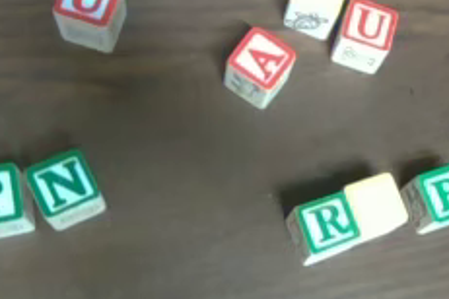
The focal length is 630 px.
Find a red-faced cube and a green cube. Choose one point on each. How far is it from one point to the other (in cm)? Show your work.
Red-faced cube: at (88, 10), depth: about 34.1 cm
Green cube: at (70, 200), depth: about 31.5 cm
Offset across the image: about 10.3 cm
Depth offset = 34.1 - 31.5 = 2.6 cm
Straight-line distance = sqrt(offset across the image^2 + depth offset^2) = sqrt(10.3^2 + 2.6^2) = 10.6 cm
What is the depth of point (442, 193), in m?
0.361
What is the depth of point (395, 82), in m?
0.406
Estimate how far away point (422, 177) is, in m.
0.361
